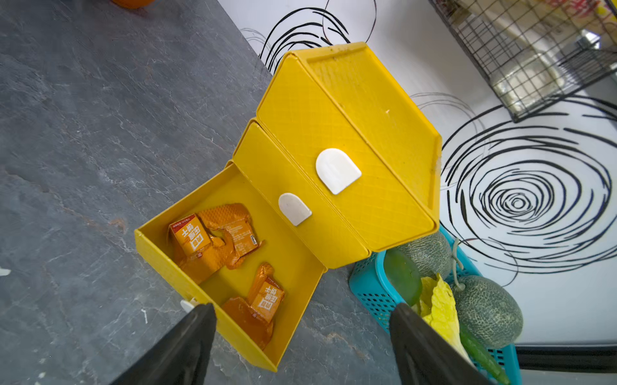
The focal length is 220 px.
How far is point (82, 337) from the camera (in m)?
0.193
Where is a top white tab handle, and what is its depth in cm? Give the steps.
Location: (339, 171)
Edges: (321, 152), (349, 185)
Apparent span = sqrt((349 - 321)^2 + (185 - 152)^2) = 43 px
Physical span ≈ 3.7 cm
Distance = focal length * physical span / apparent span = 220 * 3.7 / 43 = 18.9 cm
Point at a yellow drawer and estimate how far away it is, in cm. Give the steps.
Location: (335, 102)
Edges: (286, 54), (436, 228)
Apparent span = sqrt((436 - 286)^2 + (228 - 54)^2) = 230 px
Physical span ≈ 18.5 cm
Distance = focal length * physical span / apparent span = 220 * 18.5 / 230 = 17.7 cm
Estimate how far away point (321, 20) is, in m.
0.482
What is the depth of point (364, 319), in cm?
38.0
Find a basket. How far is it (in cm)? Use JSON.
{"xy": [371, 287], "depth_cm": 33.4}
